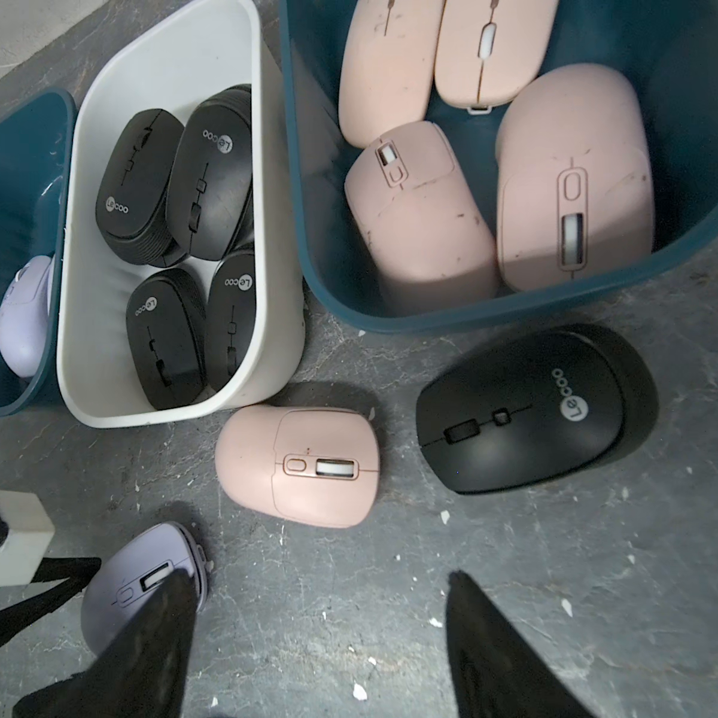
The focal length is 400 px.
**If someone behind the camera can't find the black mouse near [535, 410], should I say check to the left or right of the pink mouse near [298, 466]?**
Right.

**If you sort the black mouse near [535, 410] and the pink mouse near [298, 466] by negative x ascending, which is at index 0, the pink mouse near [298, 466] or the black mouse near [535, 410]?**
The black mouse.

